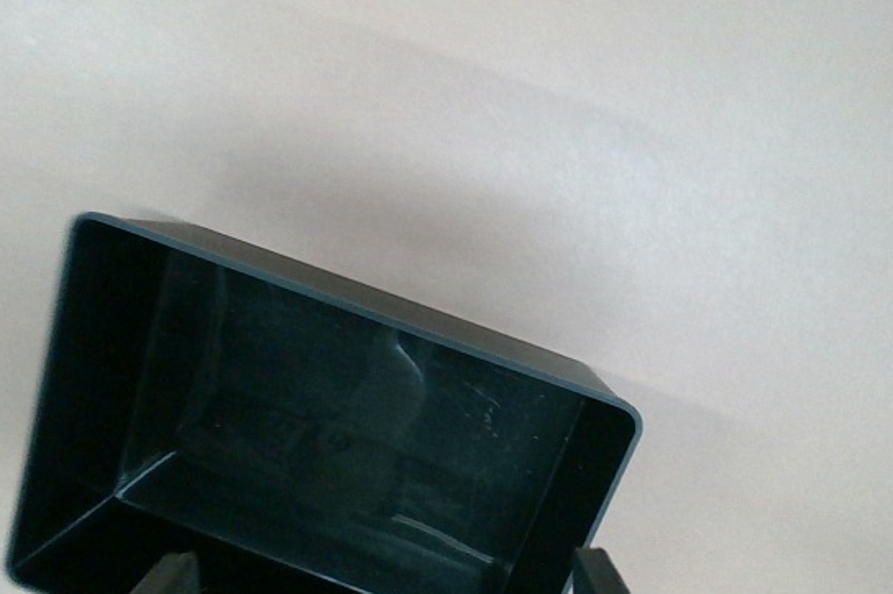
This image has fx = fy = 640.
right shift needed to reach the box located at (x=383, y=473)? Nope.
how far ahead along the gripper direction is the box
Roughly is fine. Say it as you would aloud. Twenty-nine centimetres.
